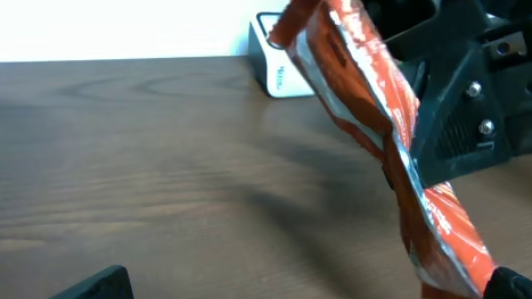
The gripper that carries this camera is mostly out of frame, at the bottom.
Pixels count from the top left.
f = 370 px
The packet at column 324, row 31 sits 101 millimeters from the gripper's fingertips.
